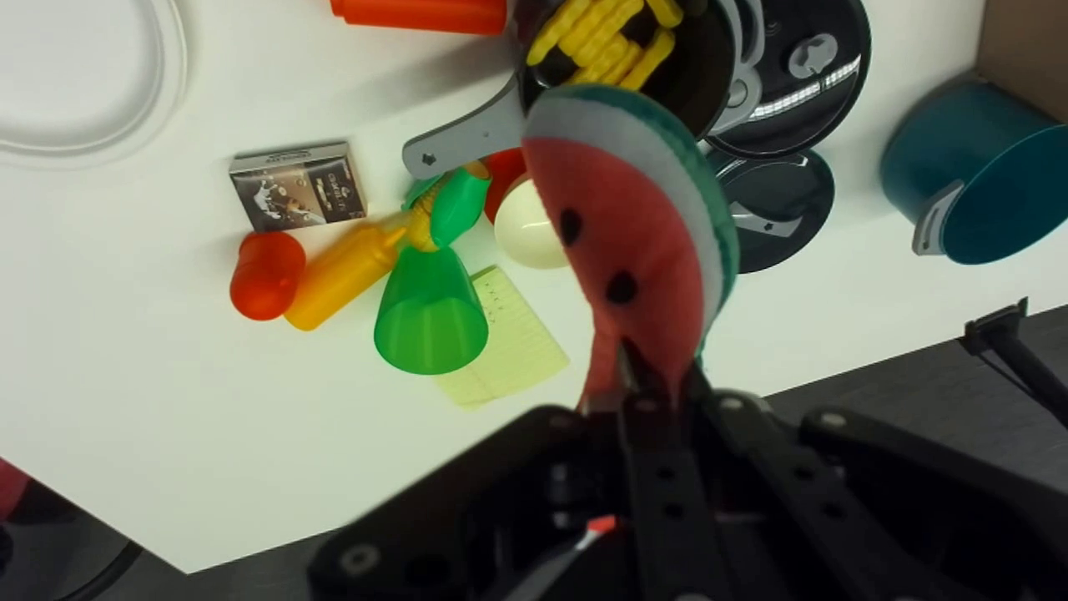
the green cup at x=431, y=328 width, estimated (millimetres): 69
distance the yellow paper at x=521, y=360 to the green cup at x=431, y=328 (millimetres): 117
greater camera distance (the yellow paper at x=521, y=360, the green cup at x=431, y=328): yellow paper
